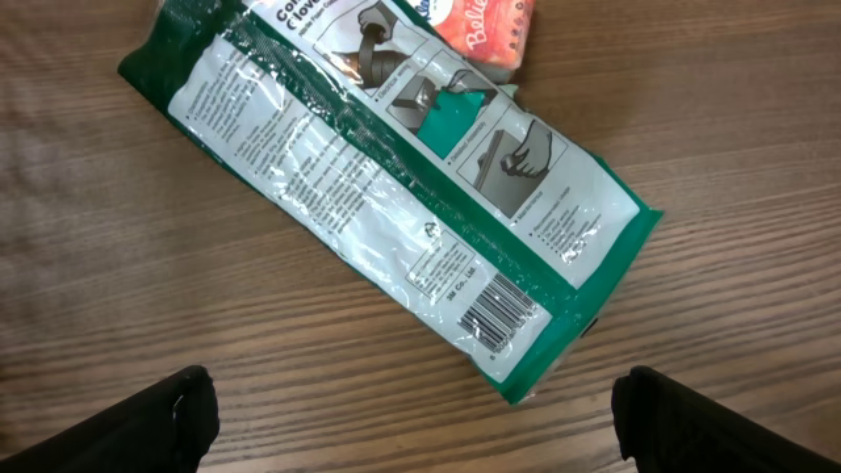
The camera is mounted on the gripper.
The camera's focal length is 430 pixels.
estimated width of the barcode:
1.4 inches
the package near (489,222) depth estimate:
8.9 inches
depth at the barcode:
9.1 inches
